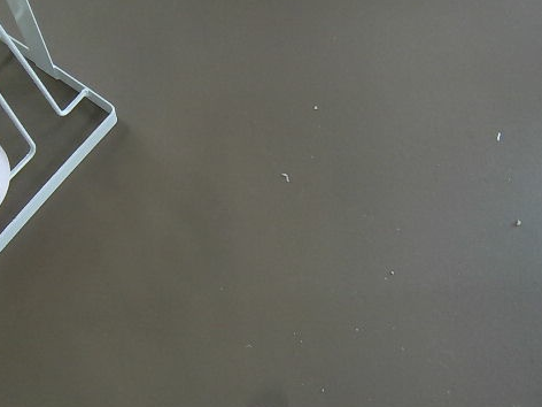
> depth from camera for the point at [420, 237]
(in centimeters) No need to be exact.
The depth is 39cm.
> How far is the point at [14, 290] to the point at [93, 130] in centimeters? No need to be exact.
Roughly 12cm.
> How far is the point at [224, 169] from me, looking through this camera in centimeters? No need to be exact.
I'd say 39cm.
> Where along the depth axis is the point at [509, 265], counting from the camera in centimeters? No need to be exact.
I'd say 39cm.
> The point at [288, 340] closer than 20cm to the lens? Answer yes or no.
No.
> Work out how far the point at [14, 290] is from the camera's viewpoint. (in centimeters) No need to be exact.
Roughly 33cm.
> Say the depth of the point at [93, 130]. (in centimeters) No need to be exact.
Roughly 38cm.
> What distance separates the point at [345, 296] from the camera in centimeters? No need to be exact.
37cm from the camera.
